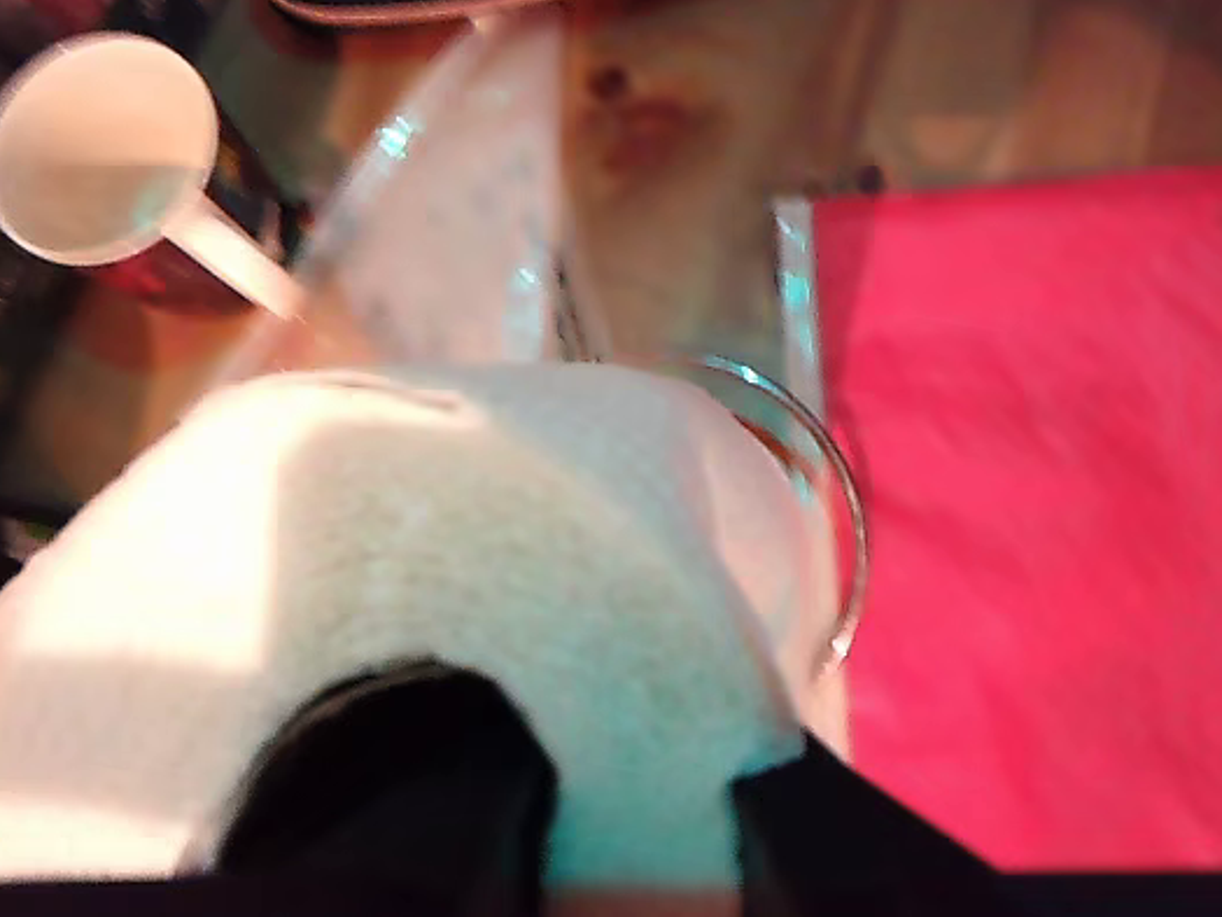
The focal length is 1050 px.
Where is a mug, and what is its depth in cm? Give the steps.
Pixel: (101, 136)
Edges: (25, 248), (214, 162)
Span in the image = √((214 − 25)² + (248 − 162)²) = 208 px
Actual span ≈ 7.0 cm
Depth = focal length × actual span / span in the image = 1050 × 7.0 / 208 = 35.3 cm
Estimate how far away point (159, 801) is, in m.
0.100
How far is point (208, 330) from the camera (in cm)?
42.5
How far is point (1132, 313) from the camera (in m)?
0.371
